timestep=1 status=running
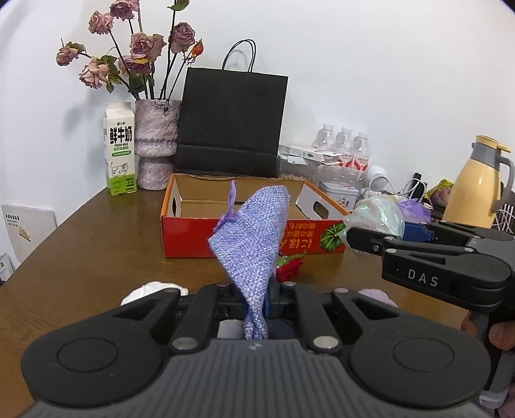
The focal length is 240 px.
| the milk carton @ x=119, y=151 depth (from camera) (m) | 0.505 |
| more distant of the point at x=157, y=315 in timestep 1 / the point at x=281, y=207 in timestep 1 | point at x=281, y=207 in timestep 1 |
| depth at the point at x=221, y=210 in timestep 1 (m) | 0.535 |
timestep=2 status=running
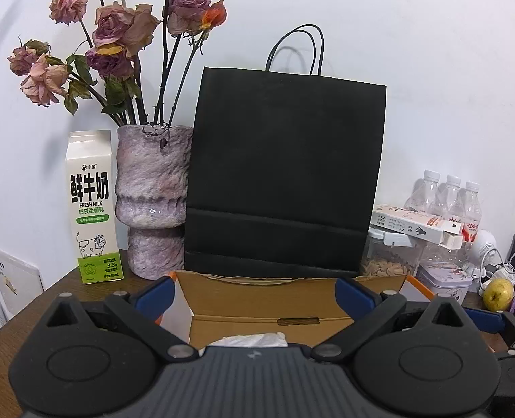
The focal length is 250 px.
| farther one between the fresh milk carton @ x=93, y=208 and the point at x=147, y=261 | point at x=147, y=261 |
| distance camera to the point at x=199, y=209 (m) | 0.338 |
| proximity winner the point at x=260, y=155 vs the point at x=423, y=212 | point at x=260, y=155 |
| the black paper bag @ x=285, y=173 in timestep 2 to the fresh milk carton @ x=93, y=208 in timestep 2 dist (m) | 0.274 |
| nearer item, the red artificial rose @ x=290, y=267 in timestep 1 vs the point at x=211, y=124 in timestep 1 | red artificial rose @ x=290, y=267 in timestep 1 |
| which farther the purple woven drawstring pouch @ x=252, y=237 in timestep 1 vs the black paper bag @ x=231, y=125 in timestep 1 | black paper bag |
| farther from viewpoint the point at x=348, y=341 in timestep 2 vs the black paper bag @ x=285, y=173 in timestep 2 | black paper bag @ x=285, y=173 in timestep 2 |
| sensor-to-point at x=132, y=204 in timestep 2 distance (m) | 0.326 |
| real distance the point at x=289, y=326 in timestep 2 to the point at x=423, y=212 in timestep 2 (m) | 0.299 |
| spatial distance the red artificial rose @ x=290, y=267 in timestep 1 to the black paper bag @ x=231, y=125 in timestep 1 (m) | 0.392 |
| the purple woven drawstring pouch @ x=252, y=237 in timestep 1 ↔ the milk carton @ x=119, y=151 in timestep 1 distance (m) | 0.530 |
